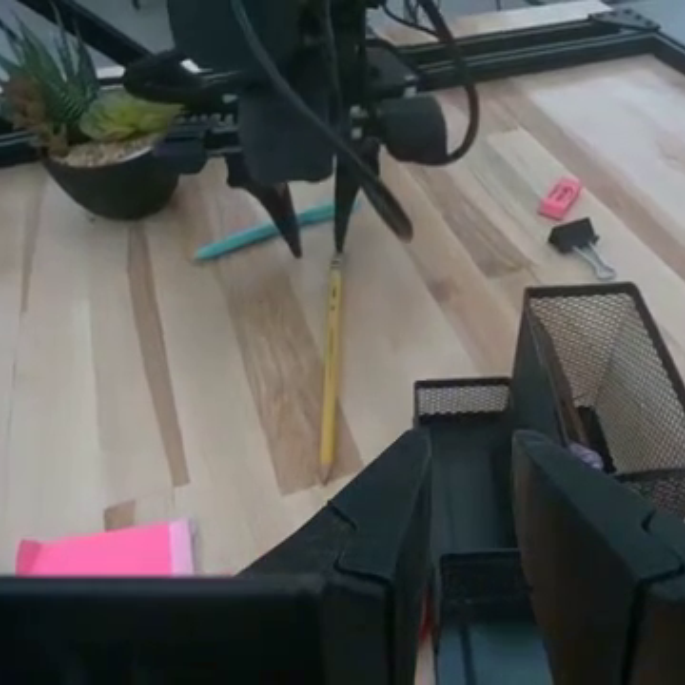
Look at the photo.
Can you see if the teal pen at x=240, y=240 is left of the fingertips? Answer yes or no.
=> yes
side-to-side offset of the yellow pencil at x=330, y=371 from fingertips
Answer in a sentence.
=> To line the gripper up with the yellow pencil at x=330, y=371, it needs to move 2.5 inches left.
Along the approach axis, how far is the teal pen at x=240, y=240 ahead of the jaws? Answer in a sentence.
=> In the pointing direction, the distance still to close between the jaws and the teal pen at x=240, y=240 is 14.3 inches.
